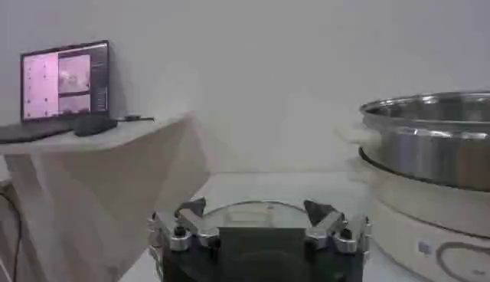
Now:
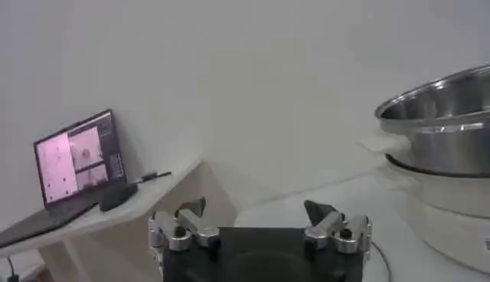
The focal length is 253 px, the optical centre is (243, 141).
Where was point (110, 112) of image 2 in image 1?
[107, 43]
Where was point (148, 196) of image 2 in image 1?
[124, 134]
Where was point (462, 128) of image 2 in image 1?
[432, 134]
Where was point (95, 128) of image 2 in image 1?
[88, 56]
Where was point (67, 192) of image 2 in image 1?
[46, 113]
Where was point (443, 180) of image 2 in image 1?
[401, 181]
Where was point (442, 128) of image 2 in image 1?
[416, 131]
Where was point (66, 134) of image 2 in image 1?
[56, 54]
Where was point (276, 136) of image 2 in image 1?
[265, 111]
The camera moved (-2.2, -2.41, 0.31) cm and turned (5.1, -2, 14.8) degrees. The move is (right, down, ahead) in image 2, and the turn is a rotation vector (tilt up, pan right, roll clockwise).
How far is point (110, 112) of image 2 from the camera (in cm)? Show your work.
In image 1: (107, 43)
Lens distortion: small
Corrected for the turn = (107, 43) rotated by (-5.1, 2, -14.8) degrees = (104, 104)
Shift in y = 104 − 112 = -8 px, too small to triangulate
Depth ≈ 82.0 cm
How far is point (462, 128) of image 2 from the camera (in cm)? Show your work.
In image 1: (432, 134)
Lens distortion: small
Corrected for the turn = (432, 134) rotated by (-5.1, 2, -14.8) degrees = (439, 106)
Shift in x = 439 − 462 = -23 px
Pixels from centre = 439 − 243 = 196 px
Depth = (focal length × move right − pixels from centre × move ahead) ÷ shift = (253 × (-2.2) − 196 × 0.31) ÷ (-23) = (-556.6 − 60.76) ÷ (-23) = -617.36 ÷ (-23) = 26.8 cm
